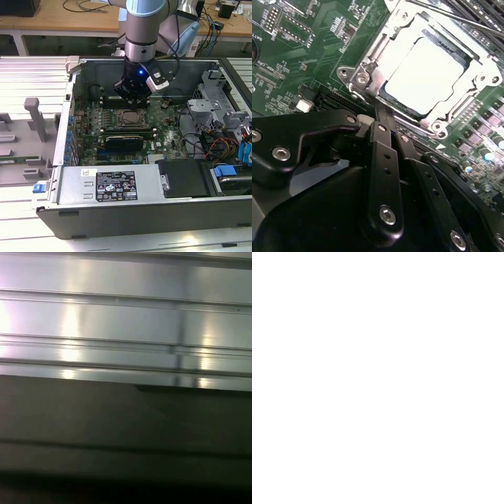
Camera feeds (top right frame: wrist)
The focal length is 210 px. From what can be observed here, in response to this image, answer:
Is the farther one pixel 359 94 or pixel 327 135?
pixel 359 94

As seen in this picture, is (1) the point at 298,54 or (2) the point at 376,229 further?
(1) the point at 298,54

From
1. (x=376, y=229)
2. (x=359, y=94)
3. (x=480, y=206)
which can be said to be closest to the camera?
(x=376, y=229)

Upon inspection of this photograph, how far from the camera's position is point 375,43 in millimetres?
134

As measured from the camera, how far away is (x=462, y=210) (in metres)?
0.097

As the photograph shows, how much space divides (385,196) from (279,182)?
0.036m

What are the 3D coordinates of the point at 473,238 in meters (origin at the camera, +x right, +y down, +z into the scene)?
(0.038, 0.046, 0.086)

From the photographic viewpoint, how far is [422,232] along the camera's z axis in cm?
7.2

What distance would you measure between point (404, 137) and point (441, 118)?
51 millimetres

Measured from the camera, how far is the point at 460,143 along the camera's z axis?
0.179m

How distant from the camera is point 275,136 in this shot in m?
0.075

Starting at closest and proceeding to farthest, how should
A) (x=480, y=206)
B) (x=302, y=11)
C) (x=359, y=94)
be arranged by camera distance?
(x=480, y=206), (x=302, y=11), (x=359, y=94)

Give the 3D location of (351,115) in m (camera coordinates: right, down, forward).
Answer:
(-0.015, -0.006, 0.117)

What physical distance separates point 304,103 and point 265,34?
0.051m

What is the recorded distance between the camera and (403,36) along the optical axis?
0.131 m

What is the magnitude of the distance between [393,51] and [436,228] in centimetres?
10.6

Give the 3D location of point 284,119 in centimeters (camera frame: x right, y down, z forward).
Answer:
(-3.9, -0.3, 8.5)

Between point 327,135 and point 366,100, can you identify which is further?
point 366,100

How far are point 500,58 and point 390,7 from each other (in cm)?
8.5

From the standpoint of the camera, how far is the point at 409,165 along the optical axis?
0.101 metres

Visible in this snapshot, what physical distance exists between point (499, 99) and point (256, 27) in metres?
0.181

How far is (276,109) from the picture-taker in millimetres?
156

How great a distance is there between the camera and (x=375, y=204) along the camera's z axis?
0.214 feet
